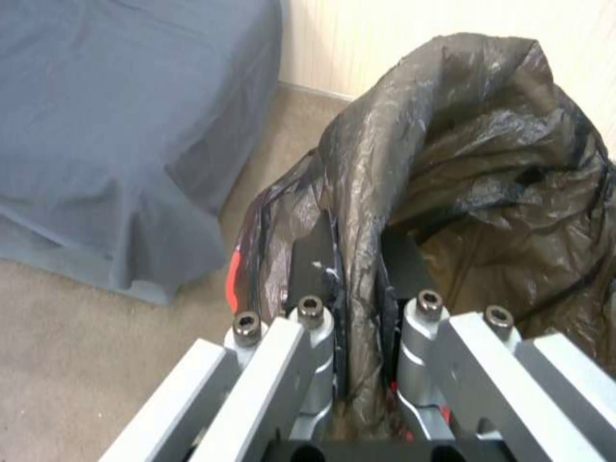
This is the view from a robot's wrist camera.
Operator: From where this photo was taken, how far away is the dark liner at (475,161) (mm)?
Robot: 183 millimeters
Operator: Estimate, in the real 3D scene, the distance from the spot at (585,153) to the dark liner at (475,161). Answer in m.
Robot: 0.063 meters
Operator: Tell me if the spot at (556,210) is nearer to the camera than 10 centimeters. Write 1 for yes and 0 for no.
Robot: 0
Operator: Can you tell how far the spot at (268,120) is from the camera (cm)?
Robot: 101.1 centimeters
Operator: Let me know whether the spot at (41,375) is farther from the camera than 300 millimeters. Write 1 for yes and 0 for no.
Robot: 1
